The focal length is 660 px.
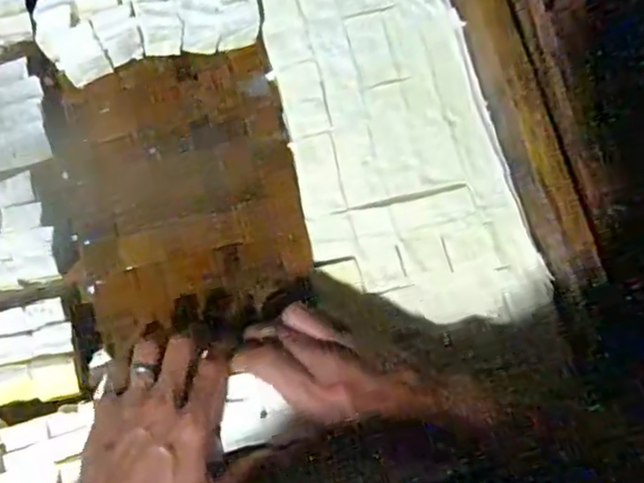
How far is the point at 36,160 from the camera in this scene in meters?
0.528

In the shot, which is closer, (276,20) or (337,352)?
(337,352)

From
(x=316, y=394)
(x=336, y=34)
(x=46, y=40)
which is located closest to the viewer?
(x=316, y=394)

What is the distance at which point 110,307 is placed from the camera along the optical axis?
517mm

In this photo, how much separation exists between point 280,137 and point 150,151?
11.4 centimetres

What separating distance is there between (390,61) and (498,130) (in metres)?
0.106

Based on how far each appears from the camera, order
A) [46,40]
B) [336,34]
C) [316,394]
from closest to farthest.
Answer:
[316,394], [46,40], [336,34]

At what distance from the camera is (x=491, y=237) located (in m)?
0.556

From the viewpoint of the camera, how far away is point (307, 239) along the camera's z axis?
542mm

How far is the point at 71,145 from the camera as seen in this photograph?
1.788 feet

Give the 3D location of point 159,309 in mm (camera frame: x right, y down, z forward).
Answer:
(-133, 56, 518)

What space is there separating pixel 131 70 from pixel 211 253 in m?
0.179

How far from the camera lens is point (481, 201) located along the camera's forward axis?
562mm

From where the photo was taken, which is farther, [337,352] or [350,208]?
[350,208]

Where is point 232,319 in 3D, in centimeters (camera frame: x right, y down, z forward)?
(-7.2, 6.2, 51.0)

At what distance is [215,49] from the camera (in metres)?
0.583

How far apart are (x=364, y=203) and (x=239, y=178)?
0.353ft

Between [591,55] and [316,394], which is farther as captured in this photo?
[591,55]

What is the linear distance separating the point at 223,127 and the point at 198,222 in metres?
0.092

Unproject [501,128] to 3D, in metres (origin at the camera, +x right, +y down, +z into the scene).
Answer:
(0.140, -0.091, 0.582)

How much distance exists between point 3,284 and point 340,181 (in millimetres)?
283

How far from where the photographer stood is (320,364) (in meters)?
0.437

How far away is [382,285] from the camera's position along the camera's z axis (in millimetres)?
532
